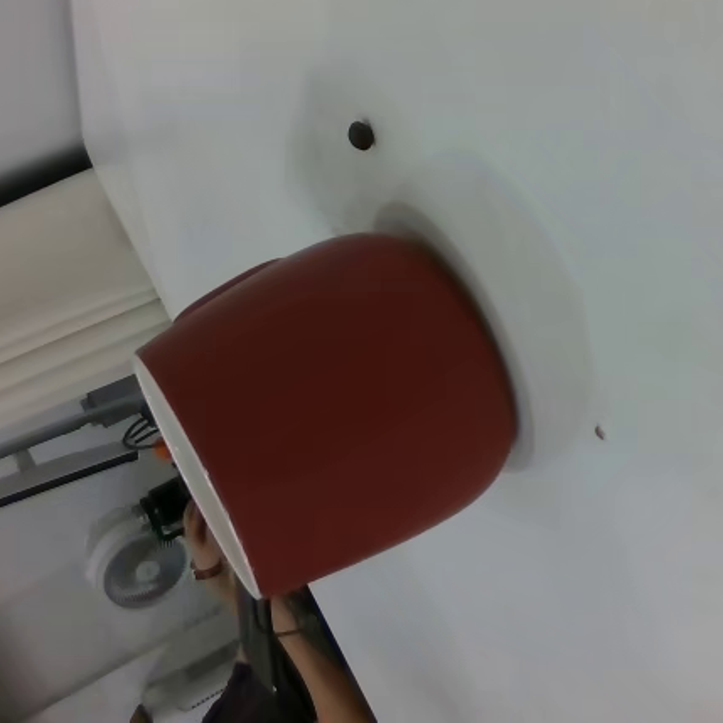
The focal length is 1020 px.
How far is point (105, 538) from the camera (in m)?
2.924
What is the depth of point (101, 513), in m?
2.991
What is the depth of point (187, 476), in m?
0.330
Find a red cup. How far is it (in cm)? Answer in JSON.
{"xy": [331, 395], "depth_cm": 27.0}
